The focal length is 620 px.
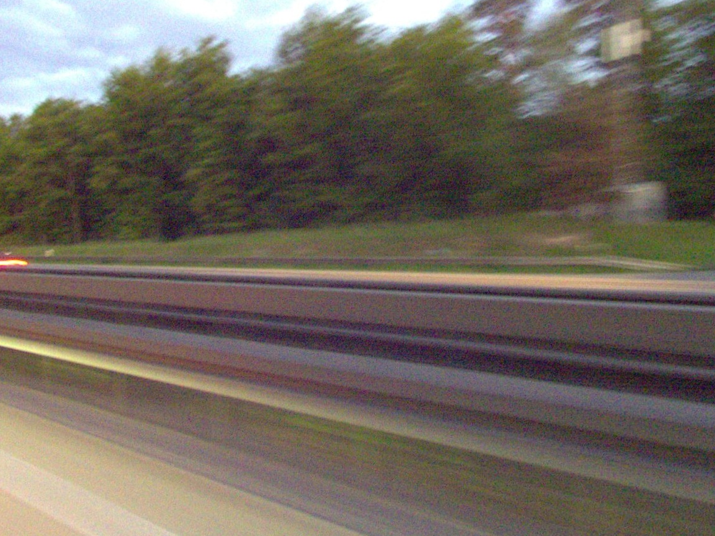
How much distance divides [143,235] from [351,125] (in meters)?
26.7

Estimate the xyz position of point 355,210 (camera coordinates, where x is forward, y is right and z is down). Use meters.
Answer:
(43.54, -0.18, -3.93)

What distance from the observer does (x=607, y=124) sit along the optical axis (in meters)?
30.3

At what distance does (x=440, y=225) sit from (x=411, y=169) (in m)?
6.52

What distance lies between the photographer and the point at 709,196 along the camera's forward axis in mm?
54132

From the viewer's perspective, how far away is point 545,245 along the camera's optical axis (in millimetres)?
32169

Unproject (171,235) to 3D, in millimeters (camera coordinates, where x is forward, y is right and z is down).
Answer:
(67008, -20789, -3515)

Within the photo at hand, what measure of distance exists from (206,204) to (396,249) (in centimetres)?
2348

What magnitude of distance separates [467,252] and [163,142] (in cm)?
3581

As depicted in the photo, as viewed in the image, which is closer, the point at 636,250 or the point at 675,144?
the point at 636,250

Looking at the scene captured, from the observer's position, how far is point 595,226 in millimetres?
33431

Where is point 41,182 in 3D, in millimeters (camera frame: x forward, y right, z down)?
(66793, -36078, -9510)

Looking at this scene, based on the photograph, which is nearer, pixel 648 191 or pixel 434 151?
pixel 648 191

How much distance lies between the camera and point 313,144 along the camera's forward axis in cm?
4519

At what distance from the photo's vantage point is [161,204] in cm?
6000

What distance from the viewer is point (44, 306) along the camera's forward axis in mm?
8530

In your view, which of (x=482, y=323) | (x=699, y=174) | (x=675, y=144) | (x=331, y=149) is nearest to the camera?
(x=482, y=323)

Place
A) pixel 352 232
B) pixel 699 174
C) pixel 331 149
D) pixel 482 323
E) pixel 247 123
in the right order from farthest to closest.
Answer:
1. pixel 699 174
2. pixel 247 123
3. pixel 331 149
4. pixel 352 232
5. pixel 482 323

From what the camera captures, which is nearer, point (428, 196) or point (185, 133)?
point (428, 196)

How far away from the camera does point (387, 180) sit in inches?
1632

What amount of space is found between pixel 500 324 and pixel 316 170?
4274 cm

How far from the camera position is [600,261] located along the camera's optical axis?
29.3 meters

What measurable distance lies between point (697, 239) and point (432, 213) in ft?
52.3
